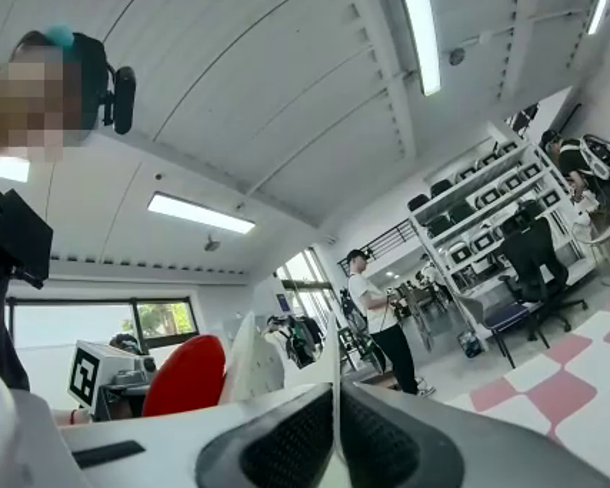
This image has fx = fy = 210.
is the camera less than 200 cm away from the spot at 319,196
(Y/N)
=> N
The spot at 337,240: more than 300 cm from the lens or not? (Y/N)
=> Y
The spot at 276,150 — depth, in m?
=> It's about 2.334 m away.
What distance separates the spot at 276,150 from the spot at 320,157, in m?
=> 0.609 m or so.
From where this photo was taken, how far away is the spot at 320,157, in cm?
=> Somewhere near 267.2 cm.
